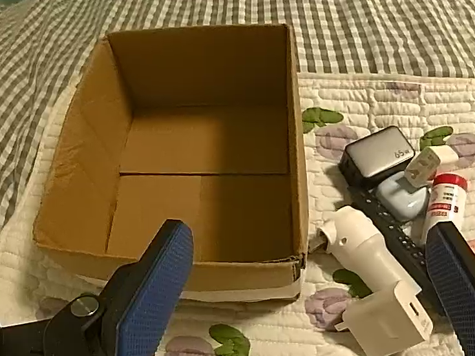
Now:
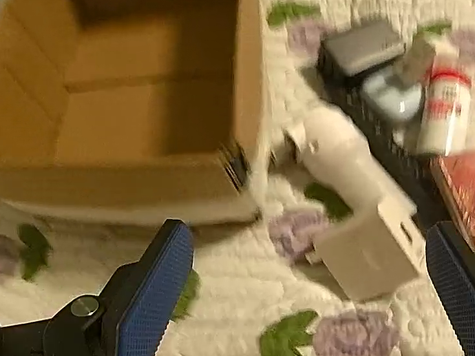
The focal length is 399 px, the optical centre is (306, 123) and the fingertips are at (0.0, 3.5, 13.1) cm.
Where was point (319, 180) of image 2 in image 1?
[346, 268]
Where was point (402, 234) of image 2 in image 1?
[411, 310]
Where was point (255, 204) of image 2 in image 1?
[299, 289]
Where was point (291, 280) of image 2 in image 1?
[323, 344]
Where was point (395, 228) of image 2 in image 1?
[406, 306]
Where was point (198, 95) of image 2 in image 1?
[242, 191]
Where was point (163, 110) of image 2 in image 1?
[213, 204]
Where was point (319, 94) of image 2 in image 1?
[343, 194]
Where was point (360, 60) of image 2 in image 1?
[377, 166]
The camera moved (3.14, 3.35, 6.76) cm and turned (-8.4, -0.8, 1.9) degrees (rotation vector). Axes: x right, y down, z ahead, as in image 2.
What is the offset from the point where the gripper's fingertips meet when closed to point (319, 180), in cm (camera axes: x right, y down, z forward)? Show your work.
Match in image 1: (346, 268)
Lens distortion: small
Corrected for the turn = (346, 268) rotated by (8.4, 0.8, -1.9) degrees = (354, 203)
Parallax in x = 354 − 319 = 35 px
Pixels from centre = 354 − 306 = 48 px
Depth = (focal length × move right − pixels from centre × move ahead) / parallax = (399 × 3.14 − 48 × 6.76) / 35 = (1252.86 − 324.48) / 35 = 928.38 / 35 = 26.5 cm
Right of the camera = (x − centre x) × depth / focal length = (319 − 306) × 26.5 / 399 = 0.9 cm
Down from the camera = (y − centre y) × depth / focal length = (180 − 123) × 26.5 / 399 = 3.8 cm
Offset = (right, down, depth) − fingertips = (0.9, 3.8, 26.5) − (0.0, 3.5, 13.1) = (0.9, 0.3, 13.4) cm
If I closed now, would that point be between the fingertips? no
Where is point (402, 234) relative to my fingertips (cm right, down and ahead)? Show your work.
Match in image 1: (411, 310)
Lens distortion: too large to triangulate
Depth ≈ 20.7 cm
Right of the camera ≈ 5.3 cm
Down from the camera ≈ 6.1 cm
Offset = (right, down, depth) − fingertips = (5.3, 6.1, 20.7) − (0.0, 3.5, 13.1) = (5.3, 2.6, 7.6) cm
If I closed now, would that point be between the fingertips? no
